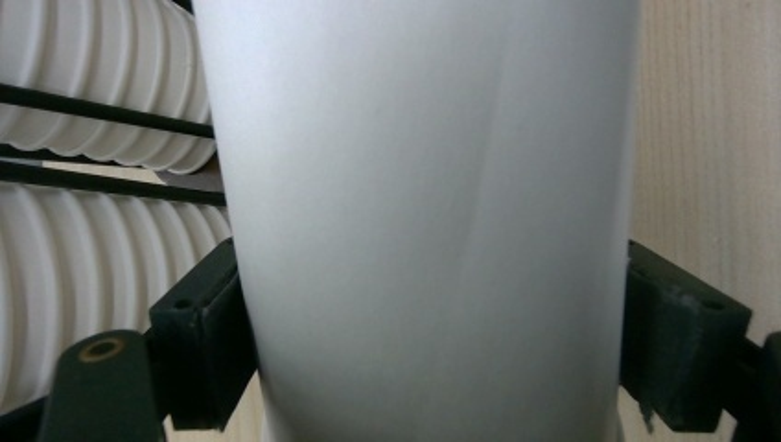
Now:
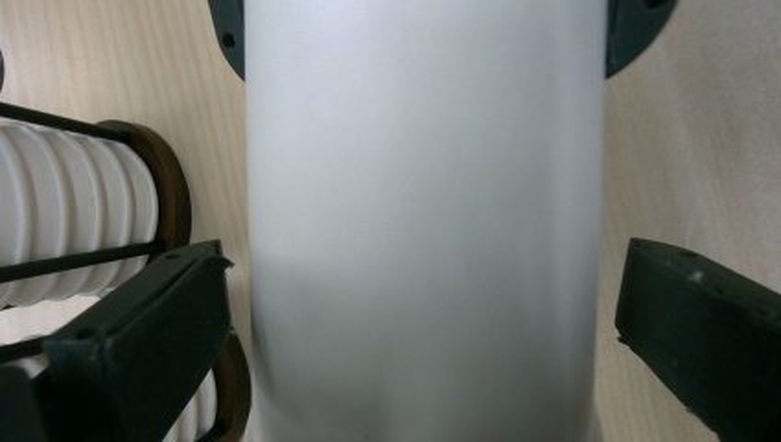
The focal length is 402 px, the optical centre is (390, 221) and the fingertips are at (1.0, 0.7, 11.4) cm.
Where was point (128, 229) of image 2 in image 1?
[207, 107]
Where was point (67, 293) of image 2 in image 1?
[139, 159]
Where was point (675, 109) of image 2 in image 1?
out of view
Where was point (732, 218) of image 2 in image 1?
out of view
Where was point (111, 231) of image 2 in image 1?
[194, 103]
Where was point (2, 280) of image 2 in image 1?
[95, 116]
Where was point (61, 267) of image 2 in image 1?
[144, 123]
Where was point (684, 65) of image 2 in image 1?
out of view
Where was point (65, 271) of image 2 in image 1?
[147, 129]
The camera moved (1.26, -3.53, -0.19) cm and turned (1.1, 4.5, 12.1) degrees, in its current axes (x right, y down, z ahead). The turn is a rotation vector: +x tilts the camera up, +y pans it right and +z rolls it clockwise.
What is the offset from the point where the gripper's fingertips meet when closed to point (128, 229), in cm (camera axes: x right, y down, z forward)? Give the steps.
Same point in image 1: (207, 107)
Lens distortion: small
Without the rotation = (207, 107) rotated by (-1.1, -4.5, -12.1) degrees = (148, 156)
Shift in y = 156 - 229 = -73 px
Pixels from centre = 156 - 221 = -65 px
Depth = (focal length * move down - pixels from centre * move ahead) / shift = (402 * (-3.53) - (-65) * (-0.19)) / (-73) = (-1419.06 - 12.35) / (-73) = -1431.41 / (-73) = 19.6 cm
Right of the camera: about -13.0 cm
Down from the camera: about 0.4 cm
Offset = (right, down, depth) - fingertips = (-13.0, 0.4, 19.6) - (1.0, 0.7, 11.4) = (-14.0, -0.3, 8.2) cm
Is that point where the fingertips would close? no
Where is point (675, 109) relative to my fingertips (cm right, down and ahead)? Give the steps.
Same point in image 1: out of view, so can't triangulate
Depth: about 13.5 cm
Right of the camera = (x - centre x) * depth / focal length = (675 - 390) * 13.5 / 402 = 9.6 cm
Down from the camera = (y - centre y) * depth / focal length = (109 - 221) * 13.5 / 402 = -3.8 cm
Offset = (right, down, depth) - fingertips = (9.6, -3.8, 13.5) - (1.0, 0.7, 11.4) = (8.6, -4.5, 2.1) cm
Is that point where the fingertips would close? no
